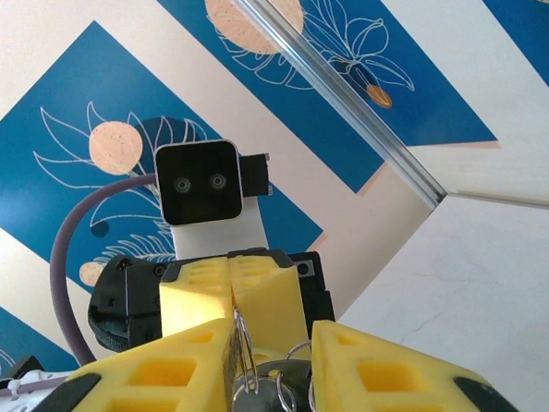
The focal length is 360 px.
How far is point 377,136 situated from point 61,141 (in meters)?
0.635

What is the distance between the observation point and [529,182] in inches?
21.80

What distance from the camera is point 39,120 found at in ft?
2.213

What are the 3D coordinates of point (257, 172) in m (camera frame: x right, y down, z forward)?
(-0.009, -0.018, 0.196)

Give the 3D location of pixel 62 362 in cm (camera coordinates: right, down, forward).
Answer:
(-43.4, 32.1, 73.1)

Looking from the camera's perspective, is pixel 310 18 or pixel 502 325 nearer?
pixel 502 325

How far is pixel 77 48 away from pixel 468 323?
0.809m

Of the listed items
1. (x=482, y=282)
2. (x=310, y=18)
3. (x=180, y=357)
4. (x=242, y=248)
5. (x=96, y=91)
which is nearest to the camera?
(x=180, y=357)

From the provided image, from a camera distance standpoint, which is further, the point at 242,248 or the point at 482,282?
the point at 482,282

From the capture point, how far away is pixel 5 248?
68.8cm

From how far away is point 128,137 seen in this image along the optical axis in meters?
0.708

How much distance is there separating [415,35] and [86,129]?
0.594 meters

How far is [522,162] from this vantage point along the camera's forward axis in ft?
1.730

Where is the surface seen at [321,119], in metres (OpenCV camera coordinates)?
(0.099, -0.184, 0.773)

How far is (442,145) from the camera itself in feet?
2.173

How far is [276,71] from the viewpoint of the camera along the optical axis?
29.31 inches

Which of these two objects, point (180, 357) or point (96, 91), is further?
point (96, 91)

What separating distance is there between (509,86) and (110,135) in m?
0.659

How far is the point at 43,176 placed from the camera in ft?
2.253

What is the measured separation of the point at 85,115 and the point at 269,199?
39.5 cm

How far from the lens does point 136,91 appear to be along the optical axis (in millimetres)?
701

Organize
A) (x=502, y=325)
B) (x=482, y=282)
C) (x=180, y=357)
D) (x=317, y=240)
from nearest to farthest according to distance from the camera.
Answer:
(x=180, y=357) < (x=502, y=325) < (x=482, y=282) < (x=317, y=240)

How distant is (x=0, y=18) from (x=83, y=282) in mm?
509
